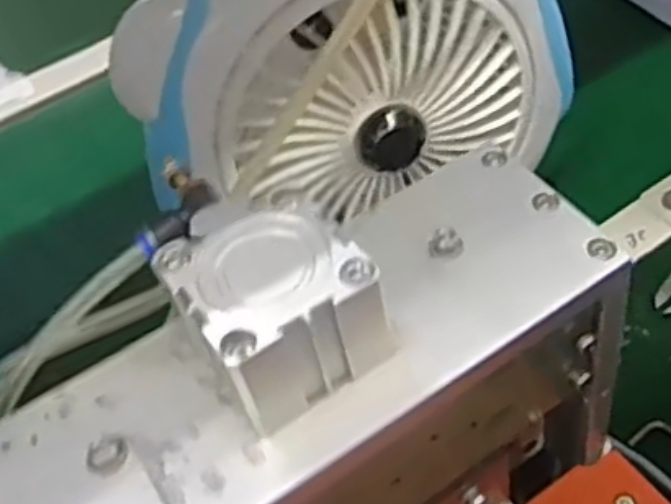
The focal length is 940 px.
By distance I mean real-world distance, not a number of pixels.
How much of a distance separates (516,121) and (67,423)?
342 millimetres

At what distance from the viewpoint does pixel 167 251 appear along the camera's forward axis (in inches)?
11.66

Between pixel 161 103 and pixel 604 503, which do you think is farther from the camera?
pixel 161 103

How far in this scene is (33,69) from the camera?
0.861 metres

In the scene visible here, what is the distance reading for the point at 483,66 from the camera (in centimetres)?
52.7

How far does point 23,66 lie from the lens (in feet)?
2.890

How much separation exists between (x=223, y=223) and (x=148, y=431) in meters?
0.069

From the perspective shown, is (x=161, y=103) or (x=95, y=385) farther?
(x=161, y=103)

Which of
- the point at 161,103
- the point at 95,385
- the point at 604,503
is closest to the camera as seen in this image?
the point at 95,385

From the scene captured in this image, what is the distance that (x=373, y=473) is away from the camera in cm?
32.0

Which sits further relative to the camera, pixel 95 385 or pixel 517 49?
pixel 517 49

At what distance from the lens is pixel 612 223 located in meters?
0.642

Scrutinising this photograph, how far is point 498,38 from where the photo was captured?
521mm

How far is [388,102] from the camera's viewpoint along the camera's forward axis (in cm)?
51.6

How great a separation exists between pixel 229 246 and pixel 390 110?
245 mm

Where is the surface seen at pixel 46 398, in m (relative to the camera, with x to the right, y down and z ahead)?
(-0.092, 0.048, 0.317)

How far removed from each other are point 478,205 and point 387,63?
183 mm

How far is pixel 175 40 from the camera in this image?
0.487m

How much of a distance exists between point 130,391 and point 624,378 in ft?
1.148

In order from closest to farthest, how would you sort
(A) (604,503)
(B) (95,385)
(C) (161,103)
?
(B) (95,385), (A) (604,503), (C) (161,103)

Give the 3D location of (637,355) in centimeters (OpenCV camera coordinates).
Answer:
(18.9, 6.5, 57.0)

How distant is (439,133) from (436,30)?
0.062 metres

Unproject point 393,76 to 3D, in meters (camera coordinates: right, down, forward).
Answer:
(0.032, -0.094, 0.509)
